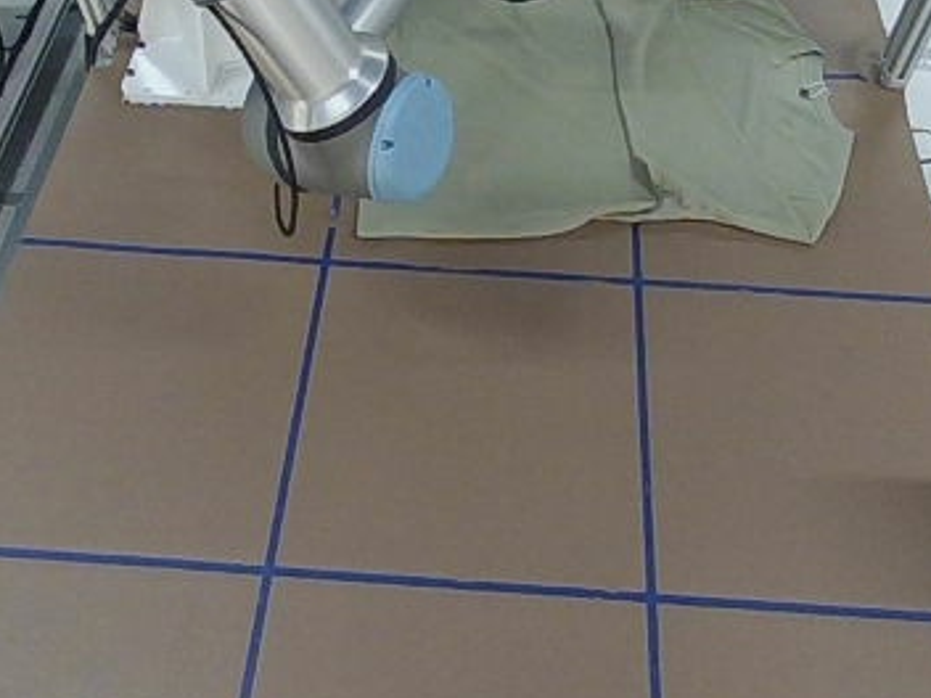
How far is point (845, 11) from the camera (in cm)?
155.0
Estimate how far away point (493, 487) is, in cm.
107.6
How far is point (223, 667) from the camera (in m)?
0.967
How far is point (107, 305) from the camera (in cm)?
121.7
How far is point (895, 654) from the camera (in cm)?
97.7
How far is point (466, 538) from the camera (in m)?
1.044
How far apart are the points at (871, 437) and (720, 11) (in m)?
0.742
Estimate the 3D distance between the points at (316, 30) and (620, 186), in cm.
64.5
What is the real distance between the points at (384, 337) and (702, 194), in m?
0.469
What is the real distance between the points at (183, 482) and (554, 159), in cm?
65.0
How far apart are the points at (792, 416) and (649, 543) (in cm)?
23.9
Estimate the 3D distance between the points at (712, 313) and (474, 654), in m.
0.511
